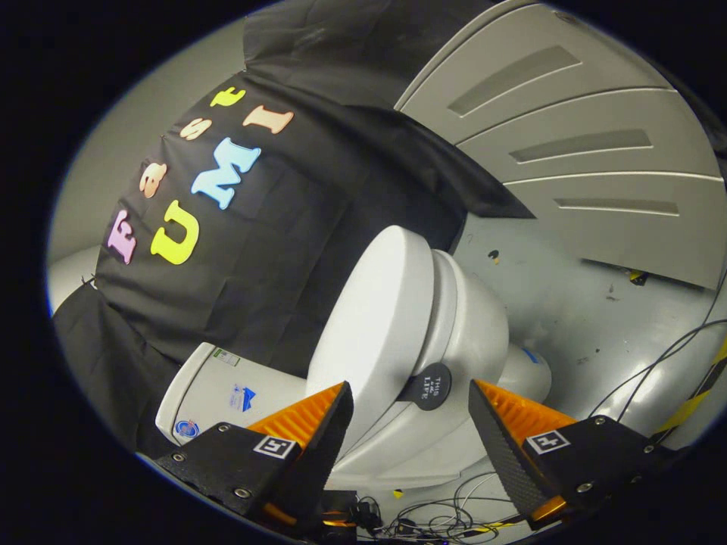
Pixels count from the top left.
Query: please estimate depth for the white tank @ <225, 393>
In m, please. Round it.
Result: roughly 0.40 m
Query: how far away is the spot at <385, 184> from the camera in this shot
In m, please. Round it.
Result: roughly 1.12 m
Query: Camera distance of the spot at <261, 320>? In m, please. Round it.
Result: roughly 1.14 m
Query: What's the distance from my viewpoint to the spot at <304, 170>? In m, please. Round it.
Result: roughly 1.06 m
